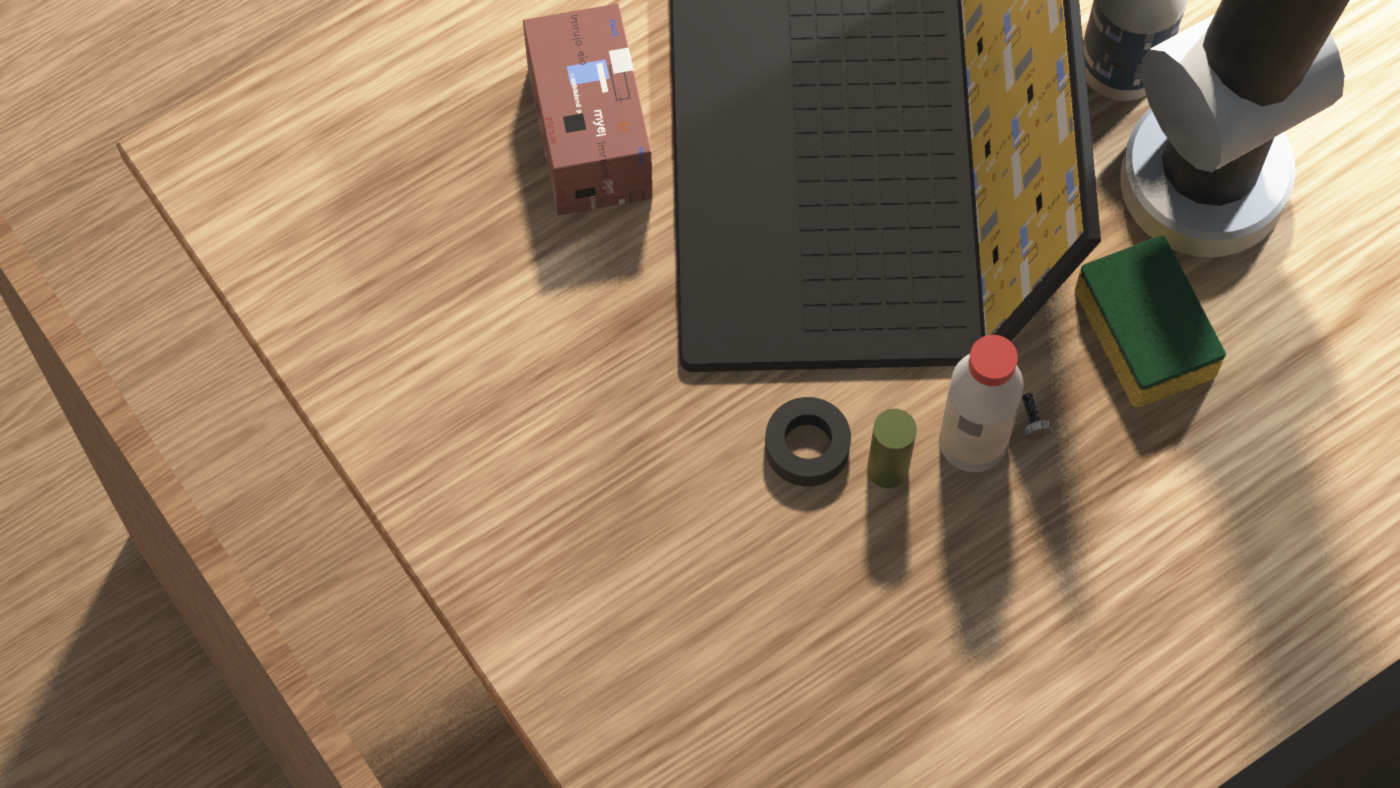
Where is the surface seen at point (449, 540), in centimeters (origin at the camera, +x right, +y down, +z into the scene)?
(-16.7, 9.8, 189.2)

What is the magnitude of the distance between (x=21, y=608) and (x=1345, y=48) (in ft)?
4.175

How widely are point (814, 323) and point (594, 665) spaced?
11.08 inches

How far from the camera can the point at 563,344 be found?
6.390 feet

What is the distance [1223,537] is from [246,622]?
64.6cm

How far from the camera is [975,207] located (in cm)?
196.9

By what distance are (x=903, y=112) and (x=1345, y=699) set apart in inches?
25.16

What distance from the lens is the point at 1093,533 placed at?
1.896 meters

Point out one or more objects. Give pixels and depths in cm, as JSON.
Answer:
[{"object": "laptop", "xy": [874, 177], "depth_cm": 198.3}, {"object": "cylinder", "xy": [891, 448], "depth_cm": 184.1}]

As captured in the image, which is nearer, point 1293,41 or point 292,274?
point 1293,41

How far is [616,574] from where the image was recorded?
188.3cm

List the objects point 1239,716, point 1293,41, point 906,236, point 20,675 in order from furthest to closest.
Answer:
point 20,675 > point 906,236 > point 1239,716 > point 1293,41

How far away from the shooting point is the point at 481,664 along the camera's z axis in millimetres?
1859

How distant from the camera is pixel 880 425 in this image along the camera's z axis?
1.847 meters

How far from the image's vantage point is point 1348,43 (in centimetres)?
204.1

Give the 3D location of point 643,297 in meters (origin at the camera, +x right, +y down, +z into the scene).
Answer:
(-0.039, -0.067, 1.962)

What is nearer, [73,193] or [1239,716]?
[1239,716]

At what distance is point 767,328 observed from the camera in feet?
6.364
